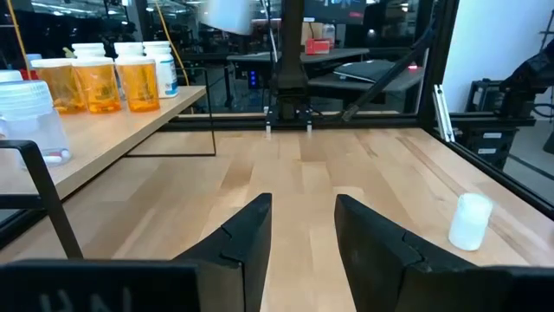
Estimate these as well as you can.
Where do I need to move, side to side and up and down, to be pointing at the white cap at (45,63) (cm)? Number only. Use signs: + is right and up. [-29.9, 4.9]
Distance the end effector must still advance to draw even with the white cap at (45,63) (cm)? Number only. 26.3
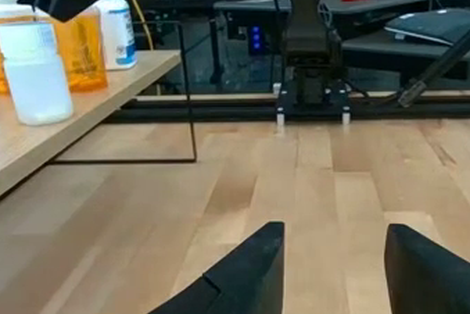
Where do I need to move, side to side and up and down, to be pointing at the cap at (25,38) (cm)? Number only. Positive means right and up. [-17.6, 3.7]
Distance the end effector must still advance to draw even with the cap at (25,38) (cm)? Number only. 18.5
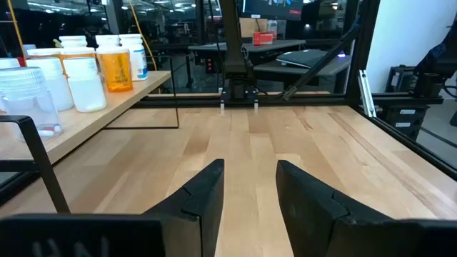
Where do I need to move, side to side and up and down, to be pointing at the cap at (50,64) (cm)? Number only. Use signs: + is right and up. [-22.0, 3.7]
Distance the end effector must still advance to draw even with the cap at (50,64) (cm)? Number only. 17.9
